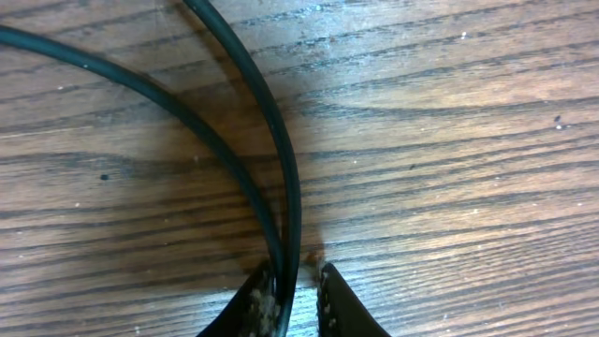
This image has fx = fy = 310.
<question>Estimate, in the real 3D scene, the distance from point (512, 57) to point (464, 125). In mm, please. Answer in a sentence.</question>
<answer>The estimated distance from point (464, 125) to point (512, 57) is 24 mm.</answer>
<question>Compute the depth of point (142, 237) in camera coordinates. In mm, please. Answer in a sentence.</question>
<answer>The range from the camera to point (142, 237) is 88 mm.</answer>
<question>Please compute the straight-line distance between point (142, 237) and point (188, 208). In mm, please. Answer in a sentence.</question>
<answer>A straight line from point (142, 237) to point (188, 208) would be 16 mm long.</answer>
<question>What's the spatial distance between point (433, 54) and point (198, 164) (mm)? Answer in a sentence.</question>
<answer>As the crow flies, point (433, 54) to point (198, 164) is 74 mm.</answer>
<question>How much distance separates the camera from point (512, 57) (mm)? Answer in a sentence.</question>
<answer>In this image, the depth of point (512, 57) is roughly 91 mm.</answer>
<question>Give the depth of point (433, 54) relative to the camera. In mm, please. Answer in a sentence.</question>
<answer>Looking through the camera, point (433, 54) is about 88 mm away.</answer>
